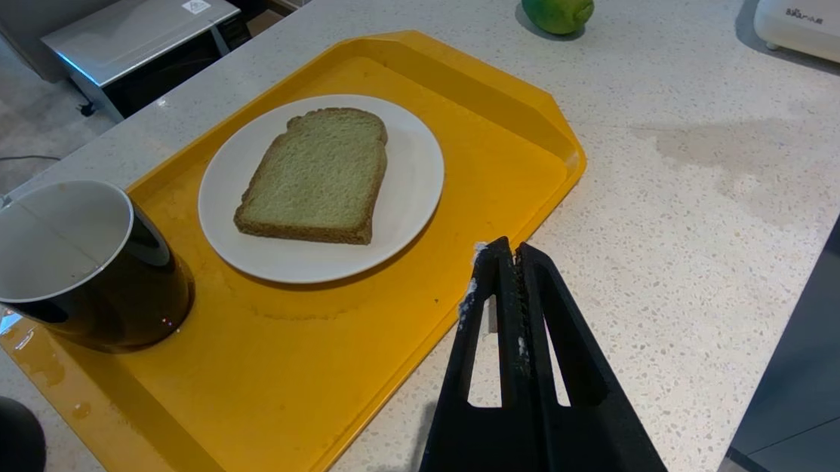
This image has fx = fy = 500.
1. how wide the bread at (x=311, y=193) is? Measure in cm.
10.3 centimeters
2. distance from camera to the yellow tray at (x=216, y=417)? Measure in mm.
326 millimeters
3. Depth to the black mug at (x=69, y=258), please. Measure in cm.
33.0 centimeters
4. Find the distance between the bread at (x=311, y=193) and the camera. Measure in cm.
38.9 centimeters
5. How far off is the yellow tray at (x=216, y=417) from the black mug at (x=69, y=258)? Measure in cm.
14.7 centimeters
